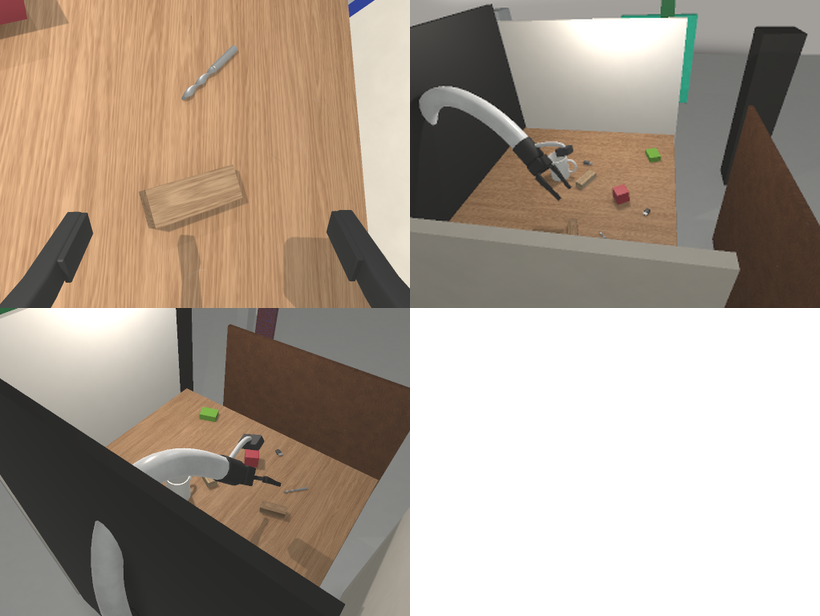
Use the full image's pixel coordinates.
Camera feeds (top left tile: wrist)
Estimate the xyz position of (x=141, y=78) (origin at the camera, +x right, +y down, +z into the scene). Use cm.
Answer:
(-5.4, -6.4, 26.0)

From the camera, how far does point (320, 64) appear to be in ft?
1.168

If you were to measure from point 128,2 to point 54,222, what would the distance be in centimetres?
19.4

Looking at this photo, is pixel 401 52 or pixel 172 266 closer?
pixel 172 266

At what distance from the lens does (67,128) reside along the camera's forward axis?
9.01 inches

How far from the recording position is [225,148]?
28.2 centimetres

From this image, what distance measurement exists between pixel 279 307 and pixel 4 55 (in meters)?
0.305

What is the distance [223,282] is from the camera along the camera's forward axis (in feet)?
0.847

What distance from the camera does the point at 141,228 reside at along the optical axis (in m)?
0.238

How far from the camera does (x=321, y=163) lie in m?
0.329

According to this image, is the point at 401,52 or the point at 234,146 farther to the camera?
the point at 401,52

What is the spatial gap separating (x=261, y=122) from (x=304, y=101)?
2.63 inches

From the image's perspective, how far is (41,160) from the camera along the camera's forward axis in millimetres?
218

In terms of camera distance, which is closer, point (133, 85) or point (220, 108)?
point (133, 85)

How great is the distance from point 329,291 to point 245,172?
0.484 ft

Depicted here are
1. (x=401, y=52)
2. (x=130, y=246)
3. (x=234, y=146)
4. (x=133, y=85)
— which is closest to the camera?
(x=130, y=246)

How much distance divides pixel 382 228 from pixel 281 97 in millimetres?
287

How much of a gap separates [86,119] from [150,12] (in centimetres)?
11.7

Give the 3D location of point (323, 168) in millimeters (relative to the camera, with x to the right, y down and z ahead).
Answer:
(129, 16, 329)

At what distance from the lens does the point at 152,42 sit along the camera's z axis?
10.65 inches

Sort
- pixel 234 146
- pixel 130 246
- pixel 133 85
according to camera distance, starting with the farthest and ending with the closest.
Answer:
pixel 234 146
pixel 133 85
pixel 130 246

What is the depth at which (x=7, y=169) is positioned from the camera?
208 millimetres

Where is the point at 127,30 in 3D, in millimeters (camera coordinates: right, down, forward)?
(-67, -106, 263)
